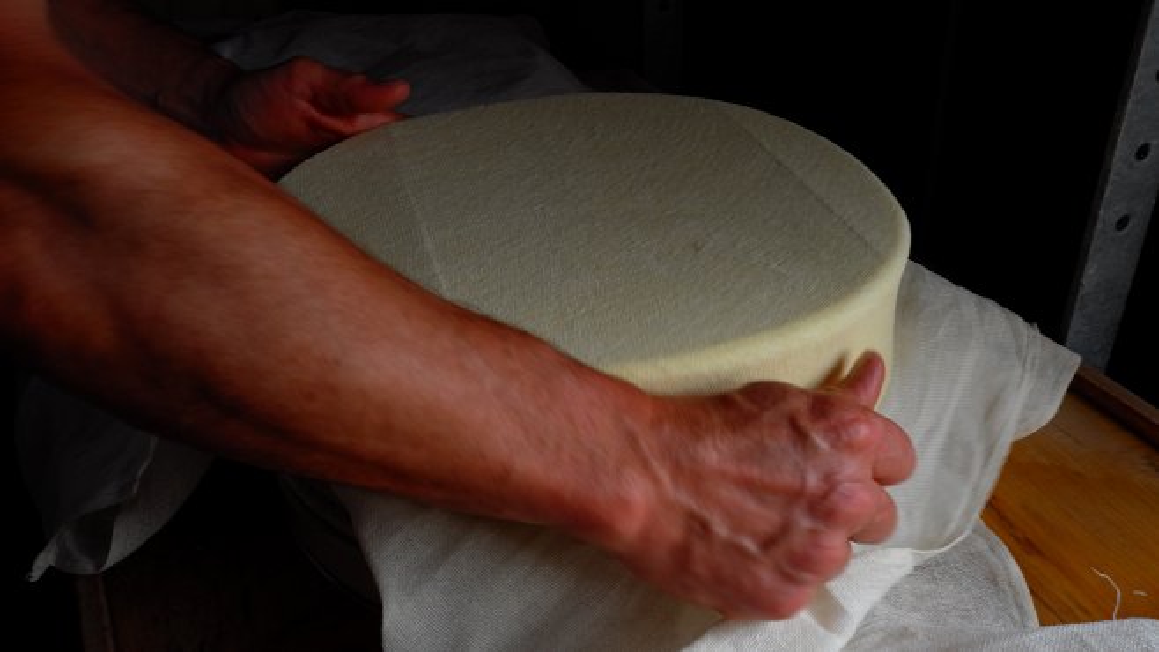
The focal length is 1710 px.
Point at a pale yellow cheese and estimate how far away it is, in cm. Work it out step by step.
Position in the image: (631, 231)
Endpoints: (293, 173), (895, 279)
Apparent span = sqrt((895 - 293)^2 + (279 - 173)^2) = 611 px
True span: about 31.0 cm
Distance = focal length * true span / apparent span = 1710 * 31.0 / 611 = 86.8 cm
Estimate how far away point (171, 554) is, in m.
0.987
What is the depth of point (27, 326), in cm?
72.8
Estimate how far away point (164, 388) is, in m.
0.731
